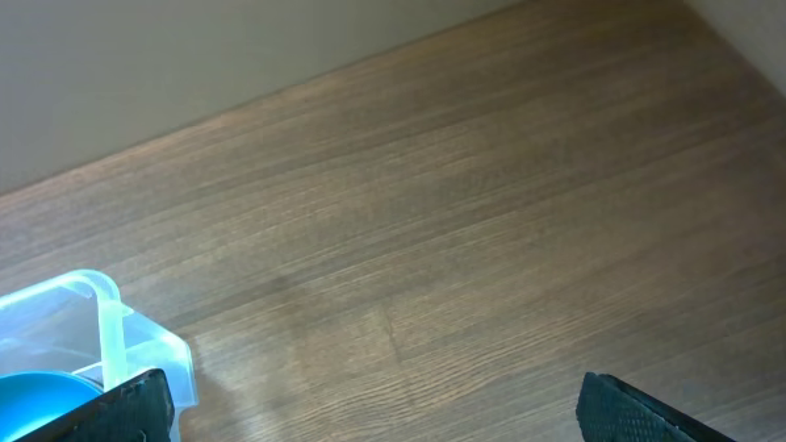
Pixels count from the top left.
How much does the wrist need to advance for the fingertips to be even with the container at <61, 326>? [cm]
18.6 cm
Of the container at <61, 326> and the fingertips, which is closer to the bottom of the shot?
the fingertips
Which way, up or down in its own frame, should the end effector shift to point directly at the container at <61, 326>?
down
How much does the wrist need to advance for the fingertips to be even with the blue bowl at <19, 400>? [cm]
17.3 cm
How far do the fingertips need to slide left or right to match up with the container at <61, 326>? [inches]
left: 9.6 in
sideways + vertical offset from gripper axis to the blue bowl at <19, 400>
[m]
left: 0.288 m, down: 0.184 m
